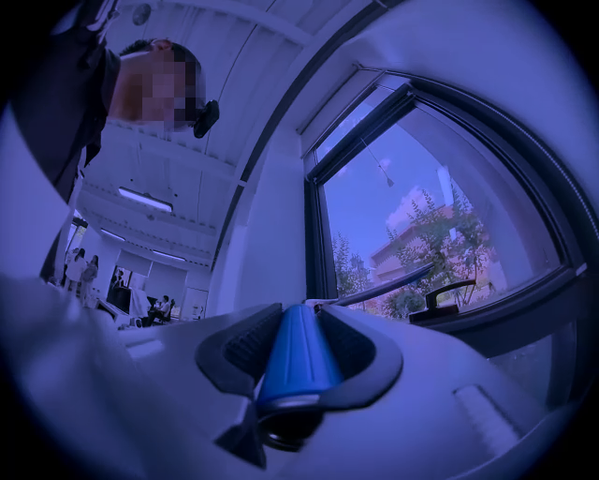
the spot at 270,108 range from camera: 101.0 centimeters
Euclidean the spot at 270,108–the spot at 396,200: 132.7 centimeters
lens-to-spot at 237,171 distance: 159.7 centimeters
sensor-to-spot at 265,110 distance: 102.3 centimeters
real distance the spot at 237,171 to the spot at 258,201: 140.4 centimeters
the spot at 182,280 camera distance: 408.2 centimeters
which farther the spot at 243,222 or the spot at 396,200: The spot at 243,222
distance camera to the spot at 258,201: 54.6 centimeters
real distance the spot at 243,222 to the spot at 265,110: 114.4 centimeters
